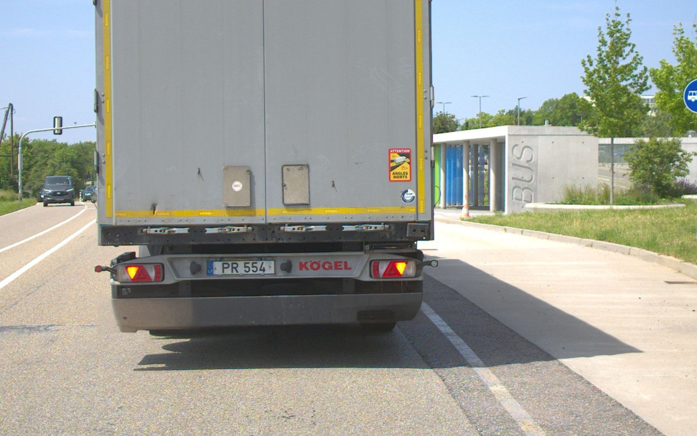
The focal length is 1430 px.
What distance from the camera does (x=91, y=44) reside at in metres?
10.4

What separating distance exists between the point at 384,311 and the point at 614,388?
1.78 metres

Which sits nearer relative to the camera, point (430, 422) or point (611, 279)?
point (430, 422)

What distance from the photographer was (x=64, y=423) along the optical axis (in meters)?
8.74

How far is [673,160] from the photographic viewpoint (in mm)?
56623

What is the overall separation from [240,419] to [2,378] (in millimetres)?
2691

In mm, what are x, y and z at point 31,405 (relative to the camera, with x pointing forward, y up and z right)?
(9963, -1298, -2210)

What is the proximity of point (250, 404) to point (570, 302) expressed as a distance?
25.9 feet

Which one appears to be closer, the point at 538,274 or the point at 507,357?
the point at 507,357

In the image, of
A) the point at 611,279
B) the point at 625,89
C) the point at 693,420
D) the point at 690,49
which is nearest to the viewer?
the point at 693,420

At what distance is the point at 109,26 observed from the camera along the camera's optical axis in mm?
10429

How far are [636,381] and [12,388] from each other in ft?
14.9

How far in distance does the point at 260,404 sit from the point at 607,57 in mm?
34927

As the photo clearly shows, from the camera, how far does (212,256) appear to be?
12.9 metres

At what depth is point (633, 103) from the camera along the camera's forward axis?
140 ft

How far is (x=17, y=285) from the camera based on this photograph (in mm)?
19885

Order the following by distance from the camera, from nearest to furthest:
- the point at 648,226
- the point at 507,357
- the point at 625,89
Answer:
the point at 507,357, the point at 648,226, the point at 625,89

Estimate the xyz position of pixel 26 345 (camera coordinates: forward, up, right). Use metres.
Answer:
(12.85, -1.14, -2.90)

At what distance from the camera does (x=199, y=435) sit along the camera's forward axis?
27.5ft

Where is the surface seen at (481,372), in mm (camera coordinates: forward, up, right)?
(10947, -1170, 1017)

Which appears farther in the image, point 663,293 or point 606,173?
point 606,173

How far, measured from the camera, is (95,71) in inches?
405

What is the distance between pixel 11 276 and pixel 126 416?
523 inches
